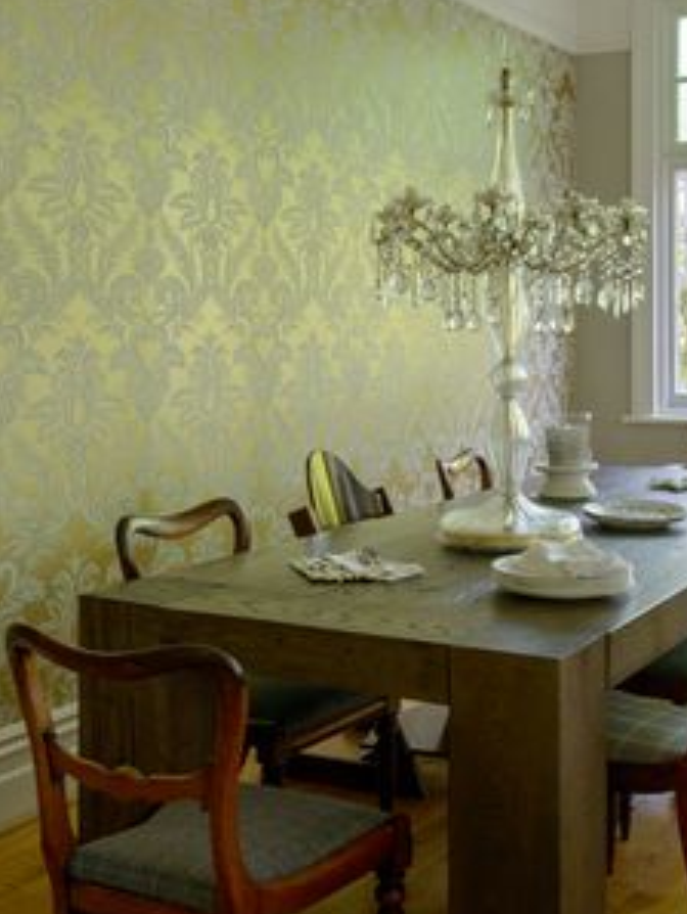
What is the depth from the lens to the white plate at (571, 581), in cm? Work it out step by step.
Opposite edges: (491, 576), (633, 579)
True span parallel to the image plane ≈ 25.1 cm
Span in pixels = sqrt((633 - 491)^2 + (579 - 576)^2) = 142 px
Focal length ≈ 1410 px
Distance = focal length * true span / span in pixels = 1410 * 25.1 / 142 = 249.2 cm
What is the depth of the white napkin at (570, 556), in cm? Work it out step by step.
Opposite edges: (509, 561), (628, 562)
True span parallel to the image plane ≈ 21.4 cm
Span in pixels = sqrt((628 - 509)^2 + (562 - 561)^2) = 119 px
Distance = focal length * true span / span in pixels = 1410 * 21.4 / 119 = 253.6 cm
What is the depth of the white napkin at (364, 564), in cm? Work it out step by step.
Opposite edges: (290, 567), (421, 566)
True span parallel to the image plane ≈ 25.5 cm
Span in pixels = sqrt((421 - 290)^2 + (567 - 566)^2) = 131 px
Distance = focal length * true span / span in pixels = 1410 * 25.5 / 131 = 274.5 cm
